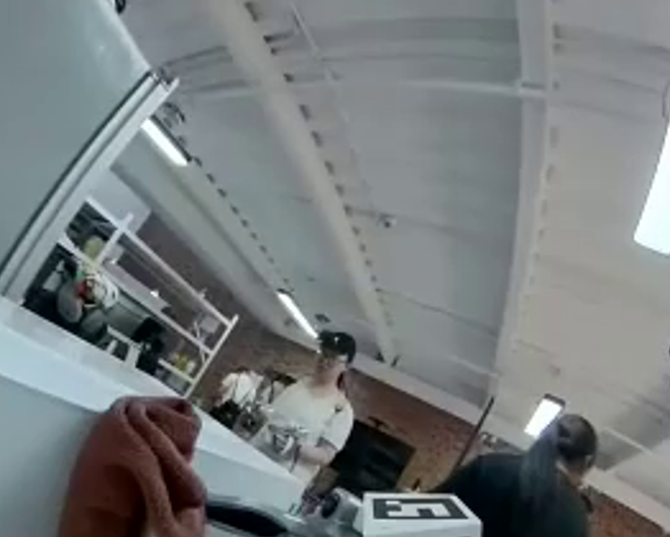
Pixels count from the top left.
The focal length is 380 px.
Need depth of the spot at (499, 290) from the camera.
3.19 metres
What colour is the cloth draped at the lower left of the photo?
Reddish brown
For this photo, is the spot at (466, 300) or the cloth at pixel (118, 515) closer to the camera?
the cloth at pixel (118, 515)
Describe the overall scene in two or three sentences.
The view is tilted and looks up into an indoor room with a pale beamed ceiling, bright lights and brick walls. Two people are in the background, one in a light top and a dark cap and the other in dark clothing with long dark hair. A cloth hangs over a pale edge at the lower left, with shelves of assorted items behind it and a block bearing a black-and-white marker at the bottom.
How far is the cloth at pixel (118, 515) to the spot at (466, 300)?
3.66 metres
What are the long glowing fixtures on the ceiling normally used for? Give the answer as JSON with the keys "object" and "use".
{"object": "ceiling light", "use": "lighting up the room"}
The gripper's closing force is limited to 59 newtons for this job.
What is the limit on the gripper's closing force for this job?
The gripper's closing force is limited to 59 newtons.
